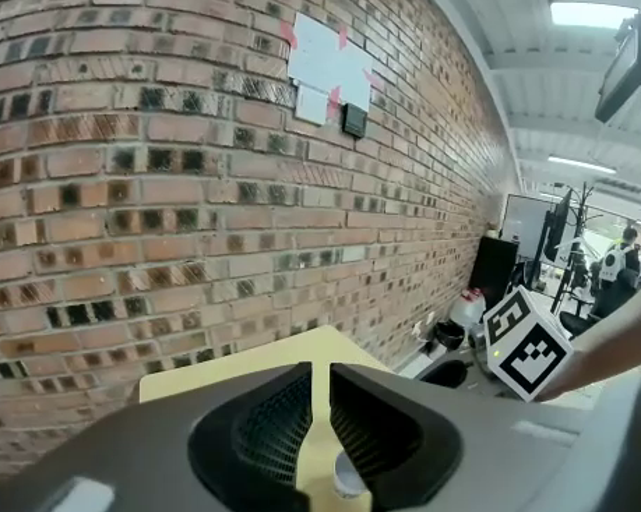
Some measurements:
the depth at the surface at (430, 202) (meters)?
1.01
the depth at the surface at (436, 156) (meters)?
0.94
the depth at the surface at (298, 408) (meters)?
0.09
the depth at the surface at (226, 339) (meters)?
0.52
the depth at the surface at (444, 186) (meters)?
1.07
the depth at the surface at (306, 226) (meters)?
0.59
